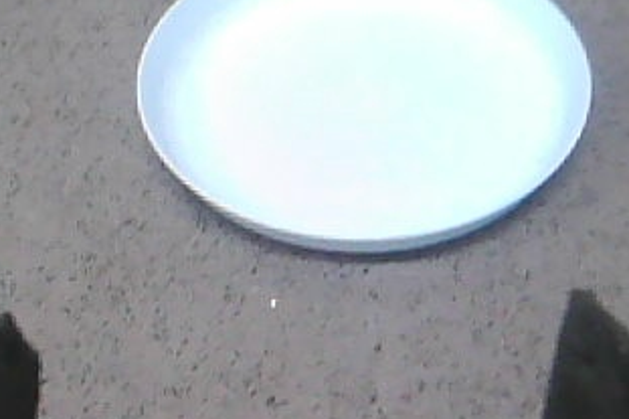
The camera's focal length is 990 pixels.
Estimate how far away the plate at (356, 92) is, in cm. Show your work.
Actual size ≈ 17.9 cm
Opposite edges: (138, 94), (589, 94)
Size in the image = 589 - 138 = 451 px
Distance = focal length × actual size / size in the image = 990 × 17.9 / 451 = 39.3 cm
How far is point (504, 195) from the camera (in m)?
0.370
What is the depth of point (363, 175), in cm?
39.0
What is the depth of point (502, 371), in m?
0.327
